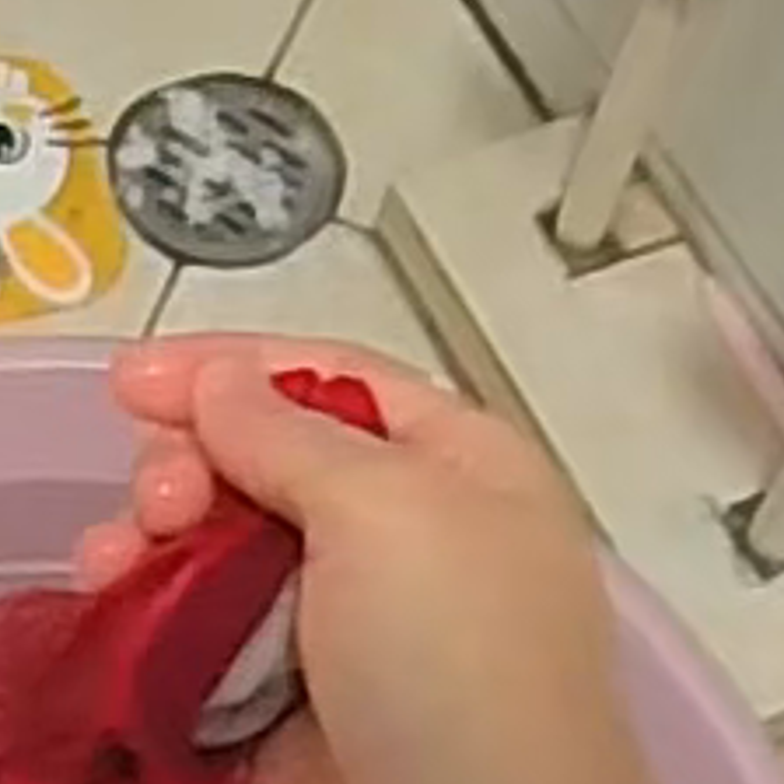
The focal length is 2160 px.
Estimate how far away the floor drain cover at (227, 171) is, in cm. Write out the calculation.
Endpoints: (107, 171), (348, 171)
True size: about 10.9 cm
Size in the image = 348 - 107 = 241 px
Distance from the camera = focal length * true size / size in the image = 2160 * 10.9 / 241 = 97.7 cm
